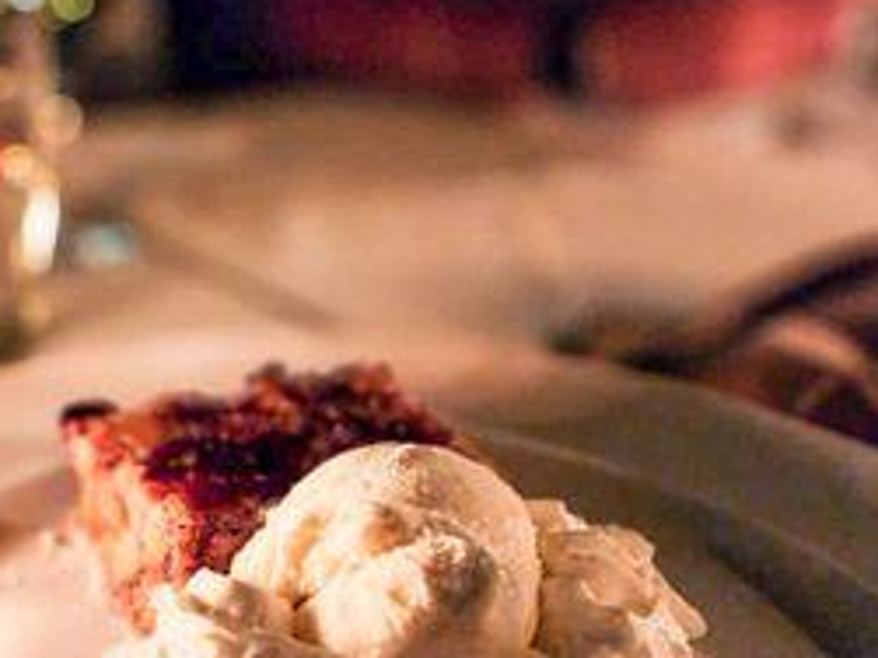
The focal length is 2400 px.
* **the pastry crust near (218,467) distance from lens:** 38.6 cm
